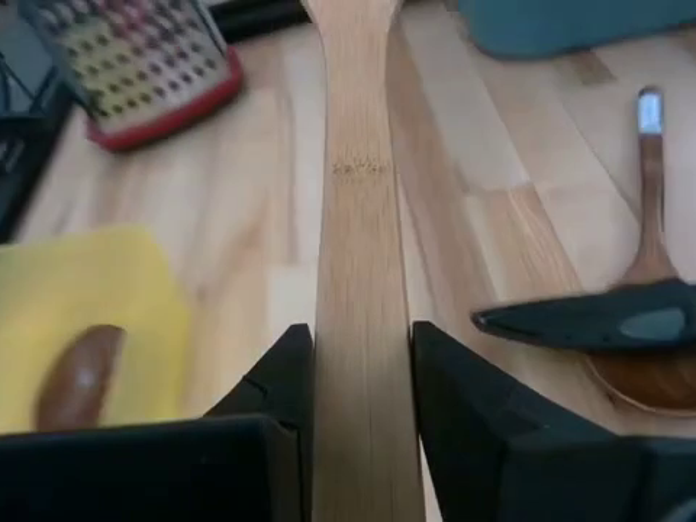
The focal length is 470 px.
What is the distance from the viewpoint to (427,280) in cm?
27.7

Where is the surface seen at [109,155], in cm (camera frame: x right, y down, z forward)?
(-22.1, -9.8, 42.8)

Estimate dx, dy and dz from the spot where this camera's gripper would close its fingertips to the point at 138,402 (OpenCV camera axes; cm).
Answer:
(-10.4, 4.6, 10.4)

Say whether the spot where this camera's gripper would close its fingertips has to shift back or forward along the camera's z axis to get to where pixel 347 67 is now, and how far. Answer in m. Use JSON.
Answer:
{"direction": "forward", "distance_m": 0.036}

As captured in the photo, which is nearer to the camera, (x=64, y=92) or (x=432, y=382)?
(x=432, y=382)

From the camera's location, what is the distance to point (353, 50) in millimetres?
149

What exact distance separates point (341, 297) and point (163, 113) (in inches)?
14.18

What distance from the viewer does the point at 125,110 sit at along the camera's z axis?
39.7 centimetres

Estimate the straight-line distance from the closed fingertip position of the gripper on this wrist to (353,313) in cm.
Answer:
1.0

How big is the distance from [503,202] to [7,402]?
333mm

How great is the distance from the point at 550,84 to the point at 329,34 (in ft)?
0.875

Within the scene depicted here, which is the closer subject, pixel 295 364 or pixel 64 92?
pixel 295 364

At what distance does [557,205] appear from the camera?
0.954ft

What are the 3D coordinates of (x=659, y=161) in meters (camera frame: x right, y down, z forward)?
(0.188, -0.060, 0.288)

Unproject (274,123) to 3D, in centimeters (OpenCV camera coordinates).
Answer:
(-6.3, -11.8, 40.5)

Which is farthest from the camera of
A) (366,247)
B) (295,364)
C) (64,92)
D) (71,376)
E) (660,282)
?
(64,92)

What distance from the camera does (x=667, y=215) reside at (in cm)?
27.1

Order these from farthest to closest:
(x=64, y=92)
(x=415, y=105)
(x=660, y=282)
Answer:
(x=64, y=92) → (x=415, y=105) → (x=660, y=282)

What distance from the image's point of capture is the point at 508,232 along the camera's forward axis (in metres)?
0.286

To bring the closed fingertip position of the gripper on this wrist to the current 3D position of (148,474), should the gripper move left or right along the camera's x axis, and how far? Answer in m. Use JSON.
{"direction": "left", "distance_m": 0.022}

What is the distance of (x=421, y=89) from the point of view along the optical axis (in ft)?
1.277

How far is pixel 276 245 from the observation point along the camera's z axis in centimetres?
31.8

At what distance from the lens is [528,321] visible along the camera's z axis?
0.734 ft

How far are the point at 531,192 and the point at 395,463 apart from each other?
0.246 metres

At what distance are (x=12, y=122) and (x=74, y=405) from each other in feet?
1.107

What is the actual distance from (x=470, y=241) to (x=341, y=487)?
216 mm

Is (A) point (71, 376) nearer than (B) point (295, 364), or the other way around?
(B) point (295, 364)
